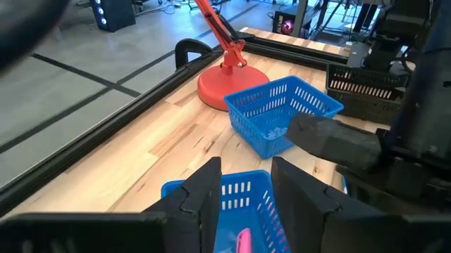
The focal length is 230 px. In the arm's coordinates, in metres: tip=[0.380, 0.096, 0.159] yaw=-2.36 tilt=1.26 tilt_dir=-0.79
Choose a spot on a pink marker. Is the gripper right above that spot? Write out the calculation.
Pink marker: pixel (242, 242)
Where the gripper would land: below the picture
Gap right in the picture ≈ 0.005 m
Gap up in the picture ≈ 0.039 m
Picture right, in the arm's axes = (cos(yaw), sin(yaw)) = (cos(-2.36), sin(-2.36)) = (-0.710, -0.704)
Picture up, in the arm's axes = (-sin(yaw), cos(yaw)) = (0.704, -0.710)
Move = gap right × picture right + gap up × picture up = 0.005 × (-0.710, -0.704) + 0.039 × (0.704, -0.710) = (0.024, -0.031) m
New position = tip + move = (0.380, 0.096) + (0.024, -0.031) = (0.404, 0.065) m
Length of the move = √(0.024² + (-0.031)²) = 0.039 m
Lined up (within 0.02 m)? 0.039 ≥ 0.02, so no
